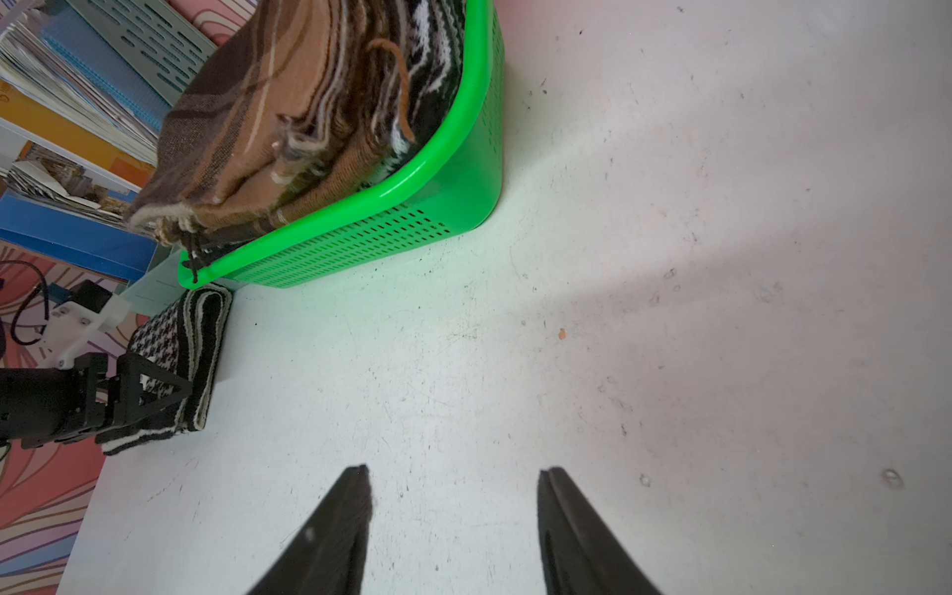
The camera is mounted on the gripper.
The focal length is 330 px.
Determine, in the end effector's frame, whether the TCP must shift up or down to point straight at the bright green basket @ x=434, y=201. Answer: You'd move up.
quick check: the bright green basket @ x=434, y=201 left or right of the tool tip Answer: Should be left.
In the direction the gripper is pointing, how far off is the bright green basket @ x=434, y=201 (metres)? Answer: About 0.151 metres, forward only.
